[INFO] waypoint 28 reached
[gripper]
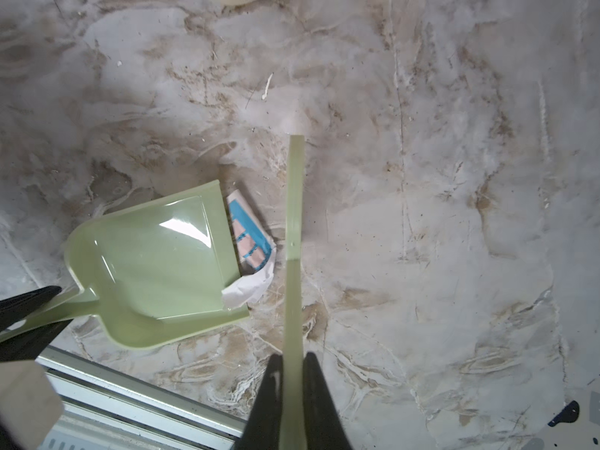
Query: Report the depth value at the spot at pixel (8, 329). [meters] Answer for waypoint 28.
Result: 0.163
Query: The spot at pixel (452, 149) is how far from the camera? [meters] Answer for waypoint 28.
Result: 0.223
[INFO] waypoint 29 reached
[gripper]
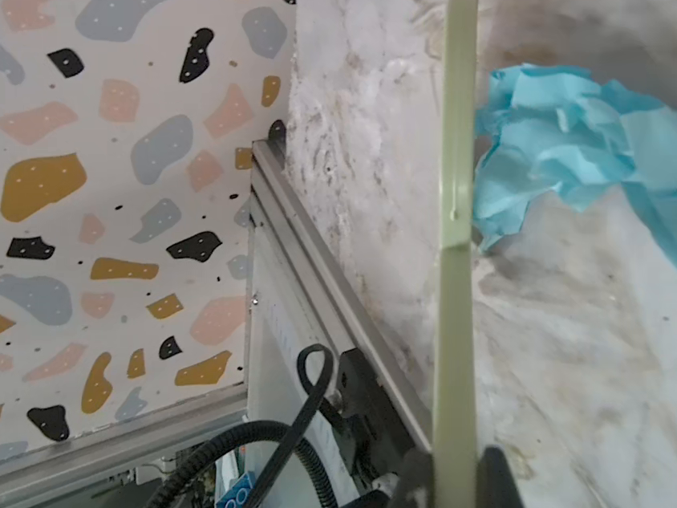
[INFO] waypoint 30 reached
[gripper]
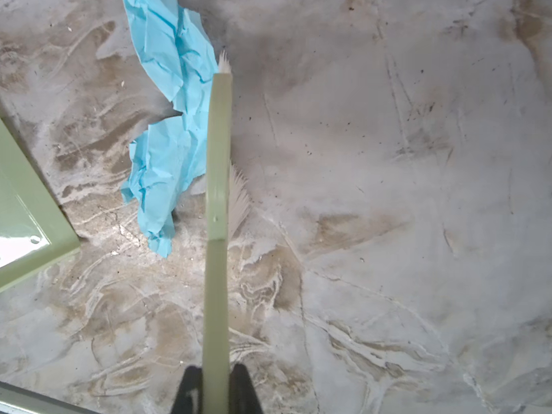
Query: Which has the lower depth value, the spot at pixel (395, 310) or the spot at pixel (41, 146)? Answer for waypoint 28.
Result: spot at pixel (41, 146)
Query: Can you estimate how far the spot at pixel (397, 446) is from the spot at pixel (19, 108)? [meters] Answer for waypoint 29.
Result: 0.330
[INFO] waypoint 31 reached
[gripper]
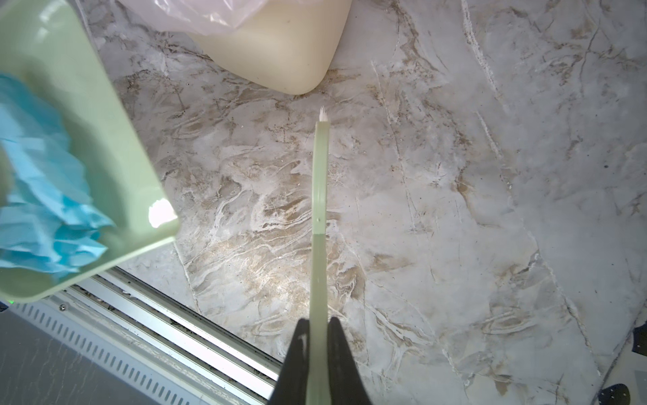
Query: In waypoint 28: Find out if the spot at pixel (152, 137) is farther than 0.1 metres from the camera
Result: Yes.
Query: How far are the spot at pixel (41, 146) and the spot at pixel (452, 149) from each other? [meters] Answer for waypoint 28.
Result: 0.341
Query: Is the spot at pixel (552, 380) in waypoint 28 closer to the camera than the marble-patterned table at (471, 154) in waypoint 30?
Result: No.
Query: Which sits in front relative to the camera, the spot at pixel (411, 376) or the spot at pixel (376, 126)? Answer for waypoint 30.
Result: spot at pixel (376, 126)
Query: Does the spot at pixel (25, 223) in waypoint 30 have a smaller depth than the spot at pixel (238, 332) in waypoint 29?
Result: Yes.
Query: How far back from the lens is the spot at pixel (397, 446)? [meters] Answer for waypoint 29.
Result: 0.287
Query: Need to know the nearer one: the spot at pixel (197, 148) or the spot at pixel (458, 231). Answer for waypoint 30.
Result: spot at pixel (197, 148)
